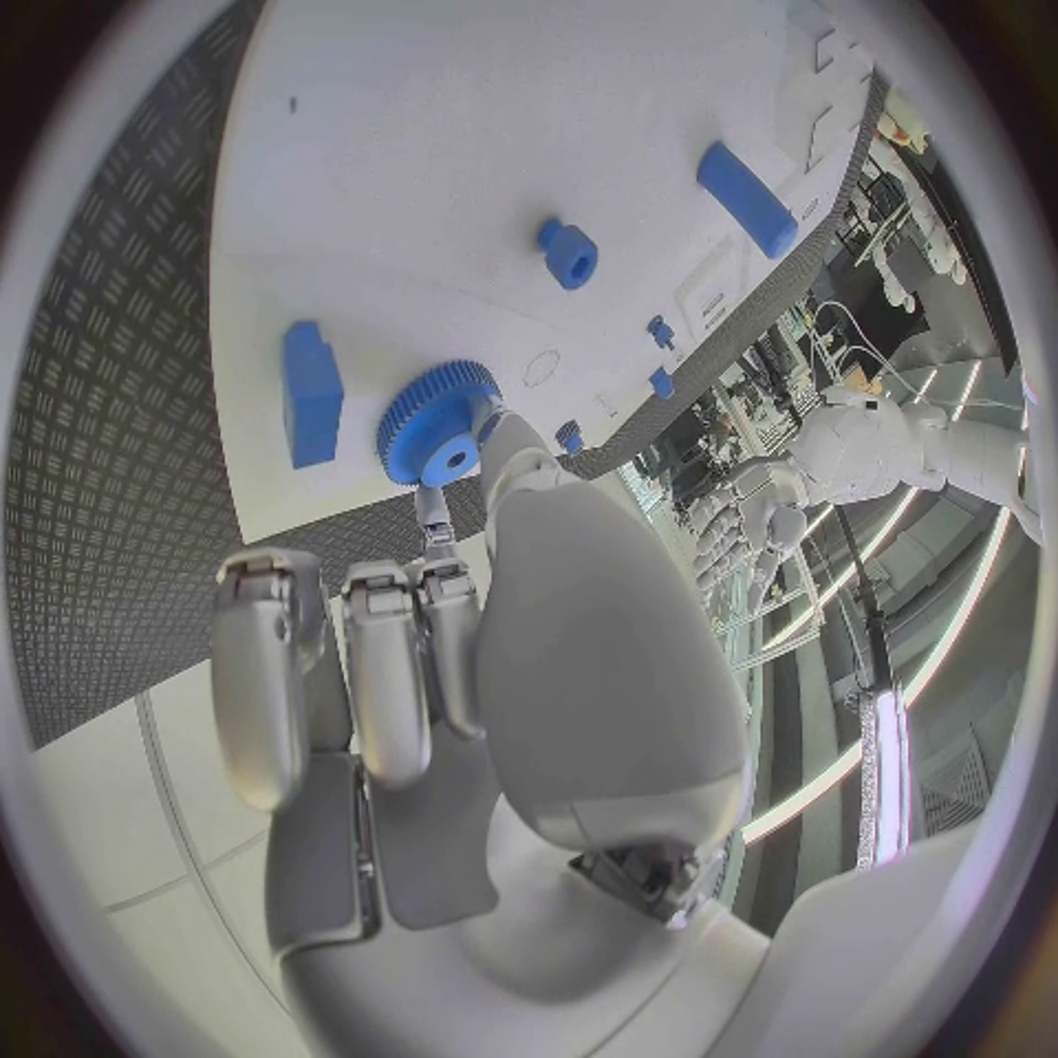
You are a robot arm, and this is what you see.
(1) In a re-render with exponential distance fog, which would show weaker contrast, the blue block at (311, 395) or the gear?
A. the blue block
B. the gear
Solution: B.
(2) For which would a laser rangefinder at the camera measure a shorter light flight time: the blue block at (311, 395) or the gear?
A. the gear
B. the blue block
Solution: B.
